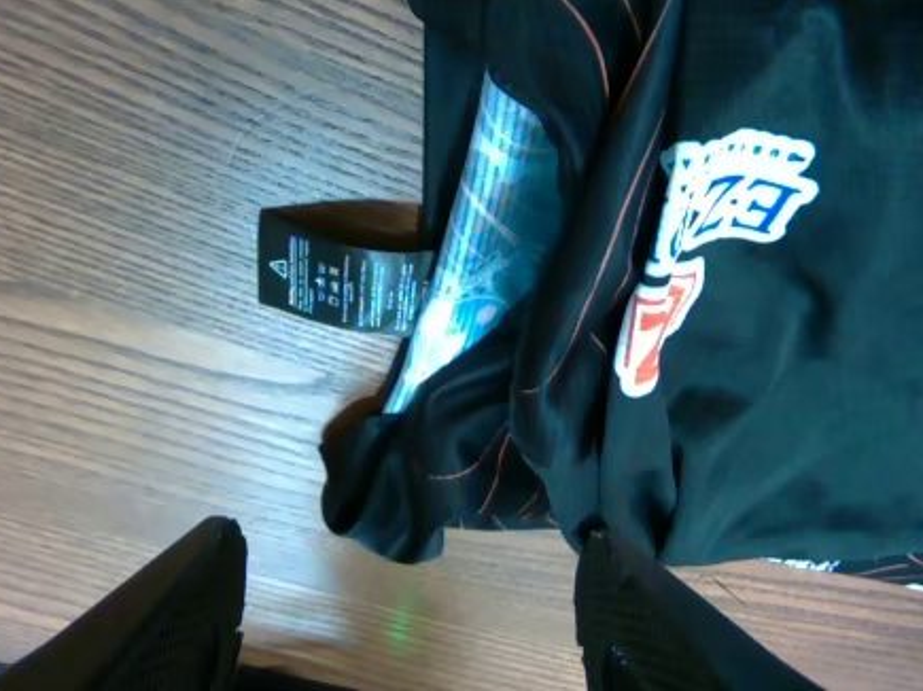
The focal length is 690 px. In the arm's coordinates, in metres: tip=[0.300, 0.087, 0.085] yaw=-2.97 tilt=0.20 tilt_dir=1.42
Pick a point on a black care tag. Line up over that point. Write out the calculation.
Black care tag: pixel (351, 287)
Where the gripper would land: (438, 233)
Error right in the image ≈ -0.021 m
Error up in the image ≈ -0.019 m
Image right, in the arm's axes = (cos(yaw), sin(yaw)) = (cos(-2.97), sin(-2.97)) = (-0.985, -0.171)
Image up, in the arm's axes = (-sin(yaw), cos(yaw)) = (0.171, -0.985)
Move = error right * image right + error up * image up = -0.021 * (-0.985, -0.171) + (-0.019) * (0.171, -0.985) = (0.017, 0.022) m
New position = tip + move = (0.300, 0.087) + (0.017, 0.022) = (0.317, 0.109) m
Distance to move = sqrt(0.017^2 + 0.022^2) = 0.028 m
Lined up before moving (within 0.02 m)? 0.028 >= 0.02, so no
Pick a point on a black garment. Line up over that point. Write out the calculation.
Black garment: pixel (860, 422)
Where the gripper would land: (438, 233)
Error right in the image ≈ 0.114 m
Error up in the image ≈ -0.046 m
Image right, in the arm's axes = (cos(yaw), sin(yaw)) = (cos(-2.97), sin(-2.97)) = (-0.985, -0.171)
Image up, in the arm's axes = (-sin(yaw), cos(yaw)) = (0.171, -0.985)
Move = error right * image right + error up * image up = 0.114 * (-0.985, -0.171) + (-0.046) * (0.171, -0.985) = (-0.120, 0.026) m
New position = tip + move = (0.300, 0.087) + (-0.120, 0.026) = (0.180, 0.113) m
Distance to move = sqrt((-0.120)^2 + 0.026^2) = 0.123 m
Lined up before moving (within 0.02 m)? 0.123 >= 0.02, so no
